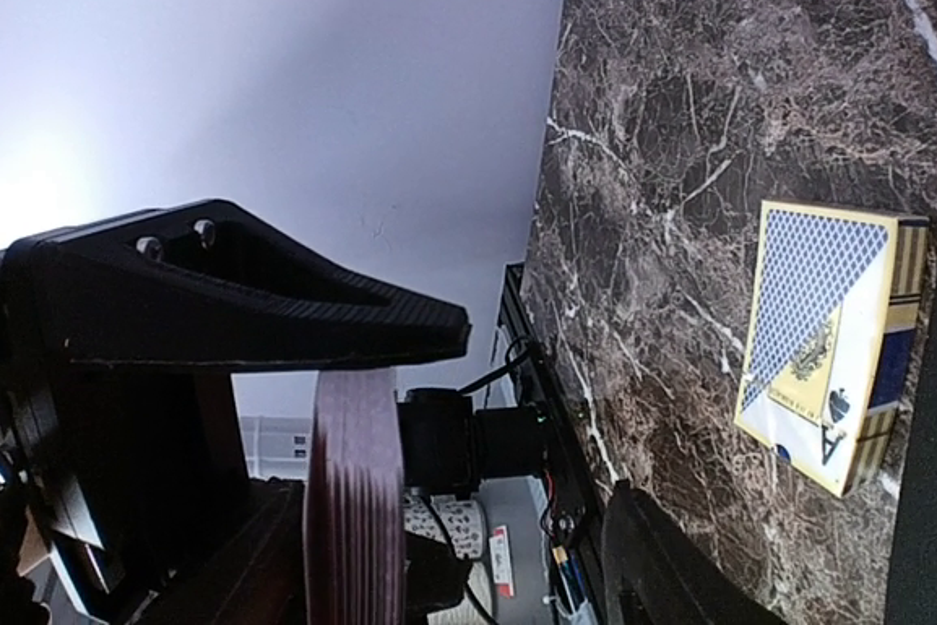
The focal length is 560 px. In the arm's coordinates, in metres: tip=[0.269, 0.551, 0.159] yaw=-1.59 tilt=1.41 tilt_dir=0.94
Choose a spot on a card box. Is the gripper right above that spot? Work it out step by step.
Card box: at (830, 341)
Going straight down, the gripper lands at: (928, 420)
Gap right in the picture ≈ -0.030 m
Gap up in the picture ≈ 0.026 m
Picture right, in the arm's axes = (cos(yaw), sin(yaw)) = (cos(-1.59), sin(-1.59)) = (-0.019, -1.000)
Picture up, in the arm's axes = (-sin(yaw), cos(yaw)) = (1.000, -0.019)
Move = gap right * picture right + gap up * picture up = -0.030 * (-0.019, -1.000) + 0.026 * (1.000, -0.019) = (0.027, 0.030) m
New position = tip + move = (0.269, 0.551) + (0.027, 0.030) = (0.296, 0.581) m
Length of the move = sqrt(0.027^2 + 0.030^2) = 0.040 m
Lined up (within 0.02 m)? 0.040 >= 0.02, so no
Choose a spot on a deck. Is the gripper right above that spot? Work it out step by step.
Deck: at (353, 494)
Going straight down, the gripper lands at: (928, 420)
Gap right in the picture ≈ 0.025 m (measured in the arm's xy plane; from this camera angle, the point appears left of the landing spot)
Gap up in the picture ≈ 0.013 m (measured in the arm's xy plane; from this camera angle, the point appears below the landing spot)
Picture right, in the arm's axes = (cos(yaw), sin(yaw)) = (cos(-1.59), sin(-1.59)) = (-0.019, -1.000)
Picture up, in the arm's axes = (-sin(yaw), cos(yaw)) = (1.000, -0.019)
Move = gap right * picture right + gap up * picture up = 0.025 * (-0.019, -1.000) + 0.013 * (1.000, -0.019) = (0.013, -0.025) m
New position = tip + move = (0.269, 0.551) + (0.013, -0.025) = (0.282, 0.526) m
Length of the move = sqrt(0.013^2 + (-0.025)^2) = 0.028 m
Lined up (within 0.02 m)? 0.028 >= 0.02, so no
